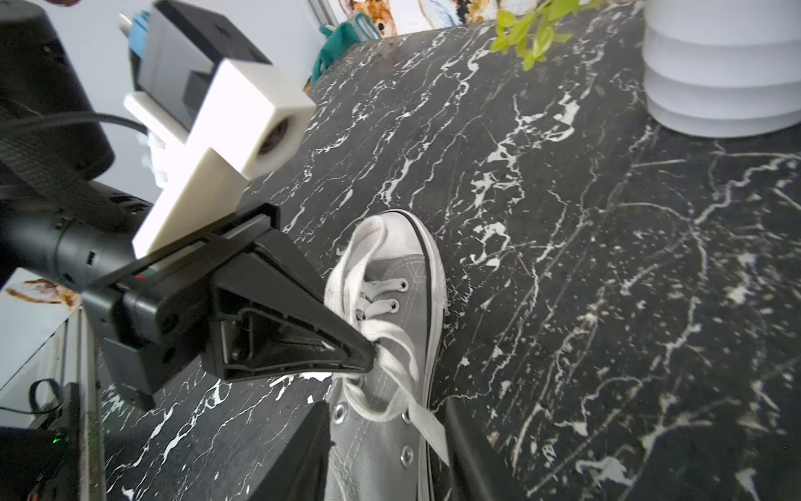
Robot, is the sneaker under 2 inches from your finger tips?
No
